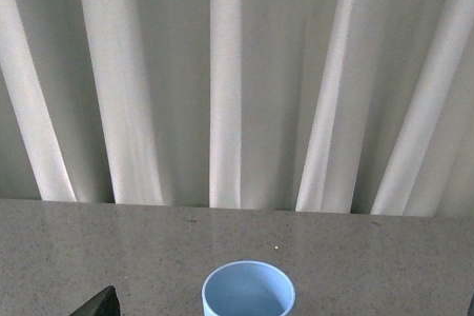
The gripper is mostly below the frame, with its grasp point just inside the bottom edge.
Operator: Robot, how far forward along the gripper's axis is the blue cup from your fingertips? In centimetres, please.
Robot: Looks like 23.0 cm.
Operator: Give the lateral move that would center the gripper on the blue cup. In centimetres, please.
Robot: 1.2 cm to the left or so.
